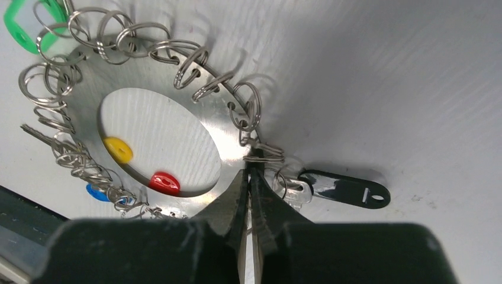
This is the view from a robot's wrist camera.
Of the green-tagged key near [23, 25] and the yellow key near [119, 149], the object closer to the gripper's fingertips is the yellow key.
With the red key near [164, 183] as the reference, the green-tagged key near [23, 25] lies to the left in the picture.
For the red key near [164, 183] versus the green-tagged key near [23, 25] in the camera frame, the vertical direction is down.
